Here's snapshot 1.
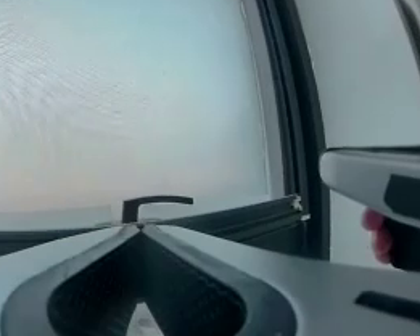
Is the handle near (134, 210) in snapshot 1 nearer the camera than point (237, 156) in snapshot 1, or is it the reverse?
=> handle near (134, 210) in snapshot 1
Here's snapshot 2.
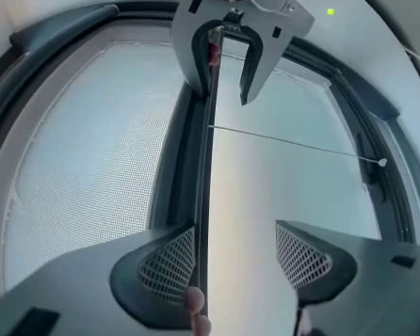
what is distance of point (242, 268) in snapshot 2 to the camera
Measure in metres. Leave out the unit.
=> 0.155
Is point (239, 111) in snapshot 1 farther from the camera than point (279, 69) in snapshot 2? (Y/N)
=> Y
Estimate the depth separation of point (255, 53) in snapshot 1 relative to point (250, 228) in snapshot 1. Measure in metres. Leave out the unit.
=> 0.129
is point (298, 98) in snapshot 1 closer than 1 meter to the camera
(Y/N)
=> Y
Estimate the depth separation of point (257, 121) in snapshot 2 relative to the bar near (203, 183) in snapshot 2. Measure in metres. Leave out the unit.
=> 0.137
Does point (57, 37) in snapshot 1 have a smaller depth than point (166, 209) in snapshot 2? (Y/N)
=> N
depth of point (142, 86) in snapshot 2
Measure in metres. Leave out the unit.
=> 0.250
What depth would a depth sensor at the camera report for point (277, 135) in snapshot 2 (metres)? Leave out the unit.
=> 0.245
